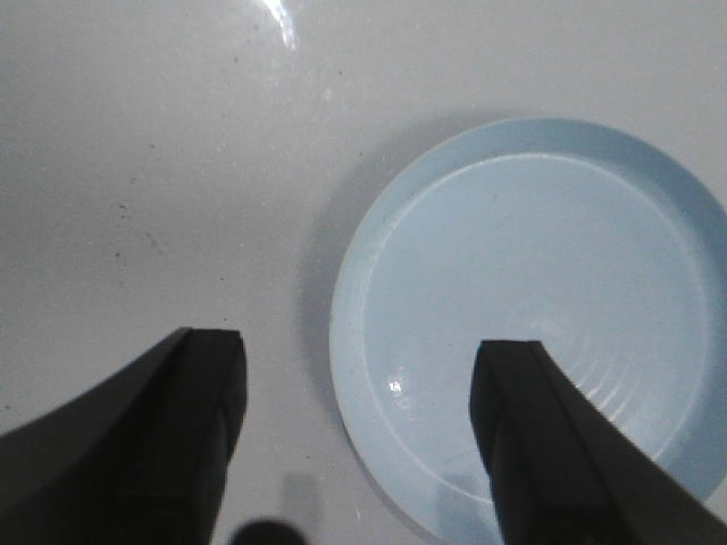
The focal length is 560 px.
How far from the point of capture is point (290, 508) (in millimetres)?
243

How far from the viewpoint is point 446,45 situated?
0.860 feet

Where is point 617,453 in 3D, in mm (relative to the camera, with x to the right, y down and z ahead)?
(36, 29, 79)

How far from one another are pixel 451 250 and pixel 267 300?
0.086 m

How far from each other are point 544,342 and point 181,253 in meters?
0.168

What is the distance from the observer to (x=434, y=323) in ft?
0.825

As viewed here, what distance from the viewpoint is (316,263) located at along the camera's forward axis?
250 millimetres

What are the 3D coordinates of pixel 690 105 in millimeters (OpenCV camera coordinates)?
(154, -68, 266)

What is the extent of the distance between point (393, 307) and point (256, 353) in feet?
0.211

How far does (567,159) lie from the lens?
0.856ft

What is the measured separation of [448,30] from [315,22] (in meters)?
0.062

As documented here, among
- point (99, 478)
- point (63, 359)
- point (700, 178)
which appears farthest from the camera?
point (700, 178)

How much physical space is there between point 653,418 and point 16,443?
25.9cm

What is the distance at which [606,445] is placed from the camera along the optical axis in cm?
8.1

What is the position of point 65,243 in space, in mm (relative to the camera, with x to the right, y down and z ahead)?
(-130, -2, 245)

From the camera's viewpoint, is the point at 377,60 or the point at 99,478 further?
the point at 377,60

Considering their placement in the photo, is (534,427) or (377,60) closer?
(534,427)

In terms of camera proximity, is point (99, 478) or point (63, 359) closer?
point (99, 478)

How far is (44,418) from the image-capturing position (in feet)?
0.256

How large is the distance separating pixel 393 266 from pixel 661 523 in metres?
0.189

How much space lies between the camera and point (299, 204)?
0.826ft

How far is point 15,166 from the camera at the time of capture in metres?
0.246

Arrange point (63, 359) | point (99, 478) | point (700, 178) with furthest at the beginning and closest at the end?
point (700, 178) > point (63, 359) > point (99, 478)
